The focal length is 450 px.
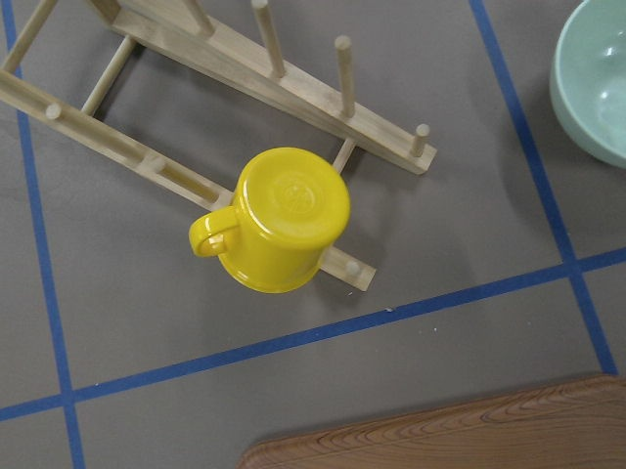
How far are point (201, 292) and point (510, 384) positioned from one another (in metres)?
0.240

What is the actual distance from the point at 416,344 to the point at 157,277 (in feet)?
0.684

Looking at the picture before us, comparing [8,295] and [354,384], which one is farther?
[8,295]

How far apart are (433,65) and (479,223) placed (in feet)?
0.428

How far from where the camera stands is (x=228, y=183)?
1.202 feet

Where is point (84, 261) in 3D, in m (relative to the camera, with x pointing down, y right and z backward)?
(0.021, -0.188, -0.374)

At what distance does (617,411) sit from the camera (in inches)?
11.89

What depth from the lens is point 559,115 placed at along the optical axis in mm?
306

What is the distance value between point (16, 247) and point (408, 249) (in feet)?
1.070

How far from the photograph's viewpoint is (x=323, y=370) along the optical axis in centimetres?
34.1

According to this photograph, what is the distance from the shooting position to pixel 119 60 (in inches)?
15.16

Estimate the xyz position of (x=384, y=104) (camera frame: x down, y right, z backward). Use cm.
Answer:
(-10.5, 5.7, -36.1)

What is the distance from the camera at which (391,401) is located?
0.332 metres

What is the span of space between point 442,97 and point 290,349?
229mm

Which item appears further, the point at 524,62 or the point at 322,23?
the point at 322,23

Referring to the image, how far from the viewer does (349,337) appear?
34.2 cm

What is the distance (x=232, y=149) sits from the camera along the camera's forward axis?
0.370 metres

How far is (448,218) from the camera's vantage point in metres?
0.344

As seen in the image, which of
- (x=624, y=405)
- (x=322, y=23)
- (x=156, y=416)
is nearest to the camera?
(x=624, y=405)

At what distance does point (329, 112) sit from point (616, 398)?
0.276 m

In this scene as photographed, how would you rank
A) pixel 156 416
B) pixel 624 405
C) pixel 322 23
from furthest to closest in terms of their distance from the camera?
pixel 322 23 → pixel 156 416 → pixel 624 405

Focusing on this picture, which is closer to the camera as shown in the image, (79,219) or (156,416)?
(156,416)

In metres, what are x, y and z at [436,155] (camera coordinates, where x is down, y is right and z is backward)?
(-0.062, 0.096, -0.351)
